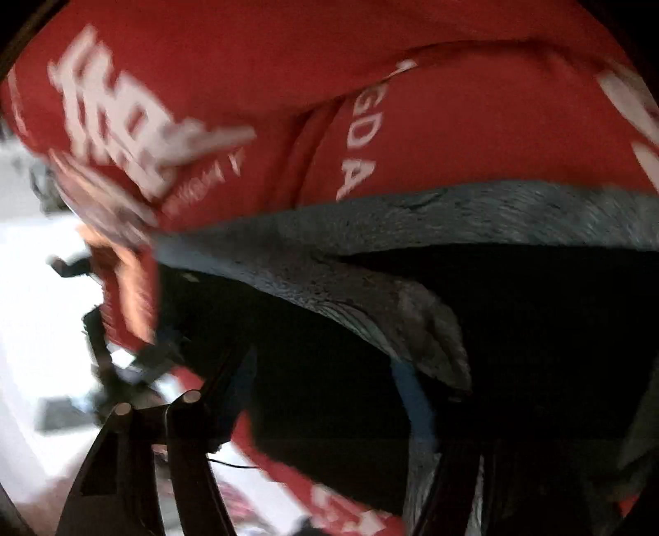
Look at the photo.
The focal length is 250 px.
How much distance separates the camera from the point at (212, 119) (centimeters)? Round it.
About 19 cm.

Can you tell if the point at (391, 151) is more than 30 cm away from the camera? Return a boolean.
False

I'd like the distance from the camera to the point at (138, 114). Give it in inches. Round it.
Approximately 7 in.

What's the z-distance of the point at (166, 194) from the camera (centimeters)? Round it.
It's about 40 cm away.

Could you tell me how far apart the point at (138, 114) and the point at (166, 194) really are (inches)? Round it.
Around 10 in.

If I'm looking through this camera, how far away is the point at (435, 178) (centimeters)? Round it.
That's 11 cm.

